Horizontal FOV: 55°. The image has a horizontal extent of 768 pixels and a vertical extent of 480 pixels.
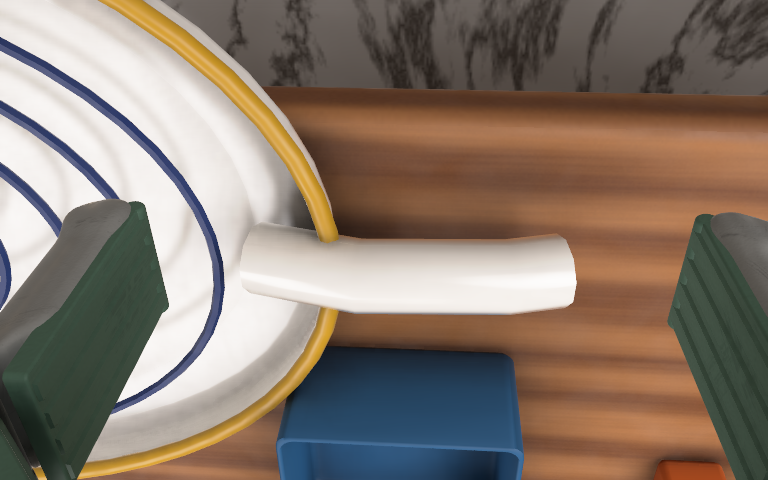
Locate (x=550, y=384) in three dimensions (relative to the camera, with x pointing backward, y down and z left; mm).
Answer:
(-550, 109, -125)

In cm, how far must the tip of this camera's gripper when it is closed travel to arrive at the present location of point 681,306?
4.9

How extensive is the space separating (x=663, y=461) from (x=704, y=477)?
3.1cm

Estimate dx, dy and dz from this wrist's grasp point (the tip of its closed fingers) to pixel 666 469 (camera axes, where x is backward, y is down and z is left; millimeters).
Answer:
(-441, 178, -217)

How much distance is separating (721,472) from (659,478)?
47 mm

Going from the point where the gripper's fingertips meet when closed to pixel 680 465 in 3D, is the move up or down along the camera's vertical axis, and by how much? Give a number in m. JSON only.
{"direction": "down", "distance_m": 0.175}

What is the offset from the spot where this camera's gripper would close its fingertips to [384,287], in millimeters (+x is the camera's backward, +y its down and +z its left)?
(-269, 23, 5)

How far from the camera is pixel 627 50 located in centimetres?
114.9

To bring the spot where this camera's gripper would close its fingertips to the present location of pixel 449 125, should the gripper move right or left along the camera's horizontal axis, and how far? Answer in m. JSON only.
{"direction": "right", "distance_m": 0.034}

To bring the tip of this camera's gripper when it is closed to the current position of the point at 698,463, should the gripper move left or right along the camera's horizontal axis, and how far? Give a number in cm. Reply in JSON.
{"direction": "right", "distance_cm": 24.4}

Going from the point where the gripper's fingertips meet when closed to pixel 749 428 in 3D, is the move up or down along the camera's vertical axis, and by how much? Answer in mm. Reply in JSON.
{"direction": "down", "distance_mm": 23}

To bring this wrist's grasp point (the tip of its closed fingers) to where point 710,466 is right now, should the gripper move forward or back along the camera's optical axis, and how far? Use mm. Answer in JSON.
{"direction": "forward", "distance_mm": 442}

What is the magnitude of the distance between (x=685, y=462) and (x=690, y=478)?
1.5 cm

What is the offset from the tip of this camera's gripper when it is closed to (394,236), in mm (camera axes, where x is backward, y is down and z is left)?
(-346, -6, -1)

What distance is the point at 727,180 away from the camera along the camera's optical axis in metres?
0.442

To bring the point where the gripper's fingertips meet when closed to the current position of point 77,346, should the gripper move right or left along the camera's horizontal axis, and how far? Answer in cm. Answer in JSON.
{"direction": "left", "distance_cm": 5.2}

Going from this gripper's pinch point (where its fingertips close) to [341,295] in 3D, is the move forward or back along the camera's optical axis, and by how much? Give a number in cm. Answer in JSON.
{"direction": "forward", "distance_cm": 27.4}

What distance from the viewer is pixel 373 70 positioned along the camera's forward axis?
119.7cm

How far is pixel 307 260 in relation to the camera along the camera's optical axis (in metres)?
0.413

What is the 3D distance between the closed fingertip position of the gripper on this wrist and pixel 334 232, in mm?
282
